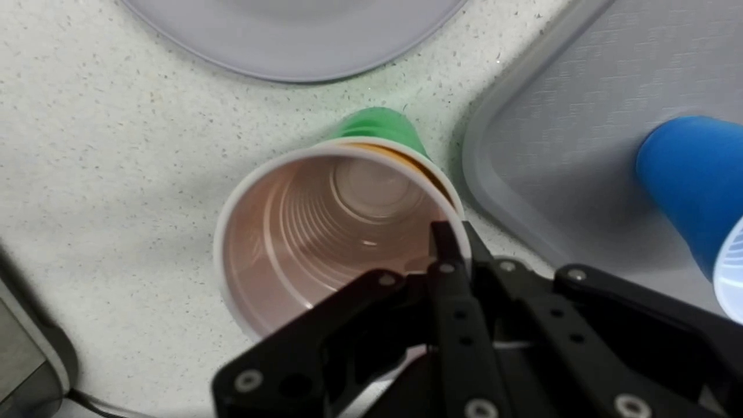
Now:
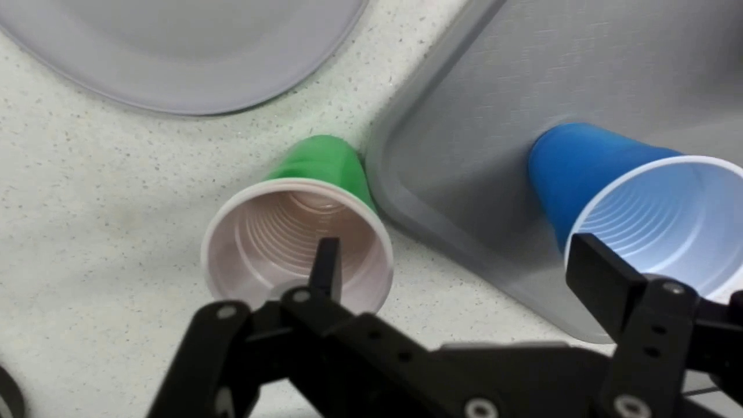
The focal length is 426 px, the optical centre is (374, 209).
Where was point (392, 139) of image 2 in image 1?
[490, 121]
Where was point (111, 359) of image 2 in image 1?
[168, 329]
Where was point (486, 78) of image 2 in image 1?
[605, 60]
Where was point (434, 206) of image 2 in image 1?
[525, 197]
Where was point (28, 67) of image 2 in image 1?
[121, 21]
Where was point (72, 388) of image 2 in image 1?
[126, 354]
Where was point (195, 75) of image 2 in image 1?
[294, 39]
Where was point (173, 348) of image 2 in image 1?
[231, 323]
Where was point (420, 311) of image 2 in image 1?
hidden
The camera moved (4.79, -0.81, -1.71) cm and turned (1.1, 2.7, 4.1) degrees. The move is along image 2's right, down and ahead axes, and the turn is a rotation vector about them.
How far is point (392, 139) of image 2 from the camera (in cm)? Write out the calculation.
Same point in image 1: (490, 121)
Lens distortion: small
With the camera's turn undone = (490, 121) rotated by (-1.1, -2.7, -4.1) degrees = (462, 123)
Shift in x = 462 − 392 = 70 px
Pixels from centre = 462 − 374 = 88 px
Depth = (focal length × move right − pixels from centre × move ahead) ÷ shift = (426 × 4.79 − 88 × (-1.71)) ÷ 70 = (2040.54 − (-150.48)) ÷ 70 = 2191.02 ÷ 70 = 31.3 cm
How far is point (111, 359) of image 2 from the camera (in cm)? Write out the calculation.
Same point in image 1: (168, 329)
Lens distortion: small
With the camera's turn undone = (168, 329) rotated by (-1.1, -2.7, -4.1) degrees = (151, 357)
Shift in x = 151 − 111 = 40 px
Pixels from centre = 151 − 374 = -223 px
Depth = (focal length × move right − pixels from centre × move ahead) ÷ shift = (426 × 4.79 − (-223) × (-1.71)) ÷ 40 = (2040.54 − 381.33) ÷ 40 = 1659.21 ÷ 40 = 41.5 cm
